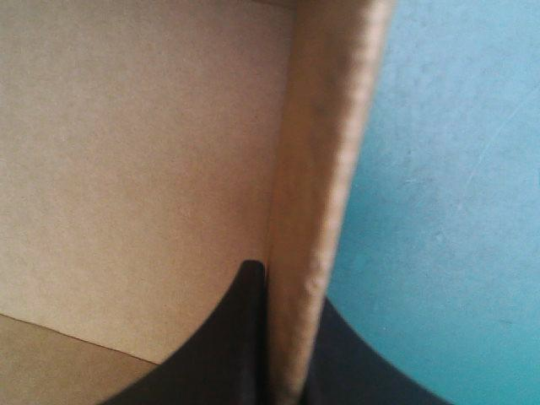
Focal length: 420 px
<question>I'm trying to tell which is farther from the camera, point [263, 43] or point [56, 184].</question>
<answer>point [56, 184]</answer>
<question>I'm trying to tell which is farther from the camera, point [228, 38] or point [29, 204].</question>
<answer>point [29, 204]</answer>
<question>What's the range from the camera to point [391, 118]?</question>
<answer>0.177 metres</answer>
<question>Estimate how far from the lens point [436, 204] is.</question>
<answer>0.181 metres</answer>
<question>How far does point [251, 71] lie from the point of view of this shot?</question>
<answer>0.166 metres</answer>
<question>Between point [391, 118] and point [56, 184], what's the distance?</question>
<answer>0.151 metres</answer>
